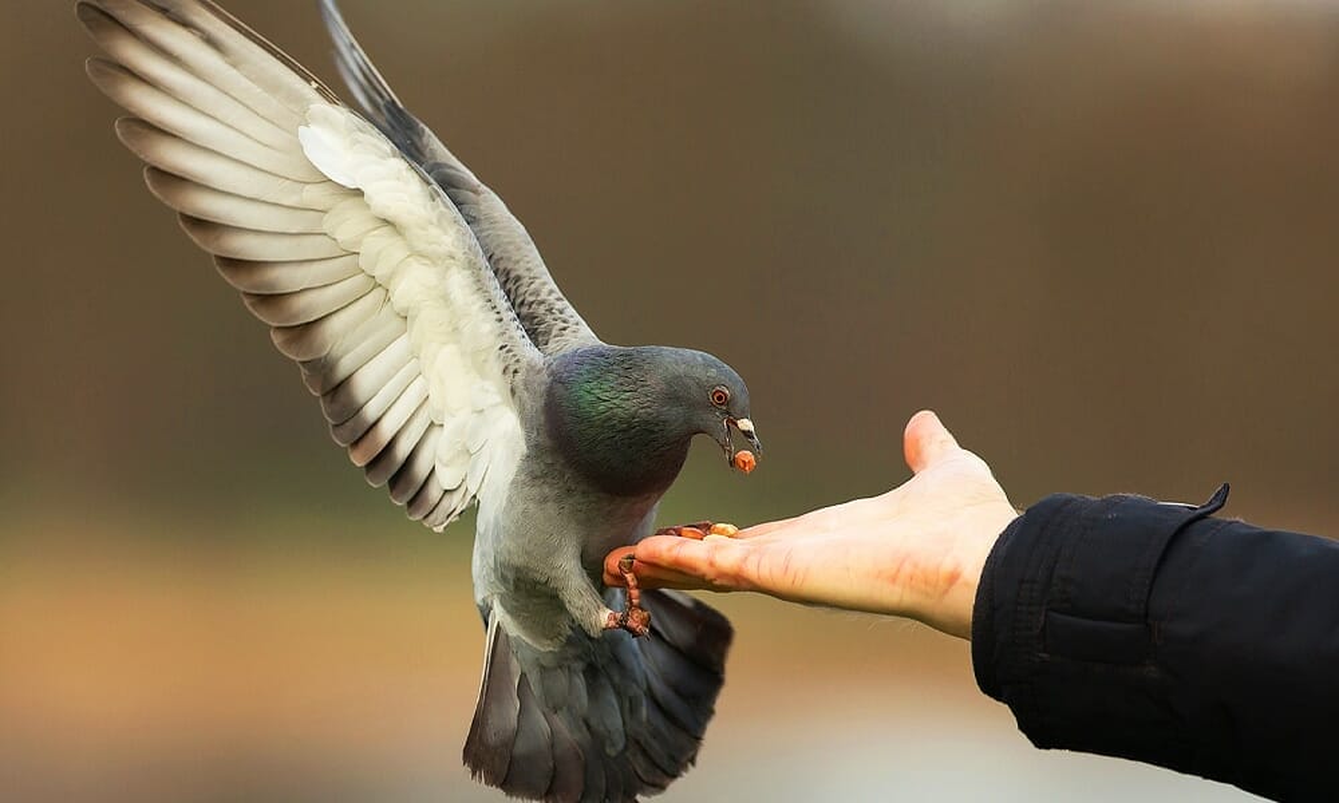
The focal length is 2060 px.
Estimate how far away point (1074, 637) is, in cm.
88.0
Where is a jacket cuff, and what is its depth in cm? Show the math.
Pixel: (1071, 596)
Edges: (991, 695), (1224, 486)
Size in the image = √((1224 - 991)² + (695 - 486)²) = 313 px
Real size ≈ 13.5 cm
Distance from the camera = focal length × real size / size in the image = 2060 × 13.5 / 313 = 88.8 cm
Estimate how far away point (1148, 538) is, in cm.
88.3
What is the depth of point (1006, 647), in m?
0.90
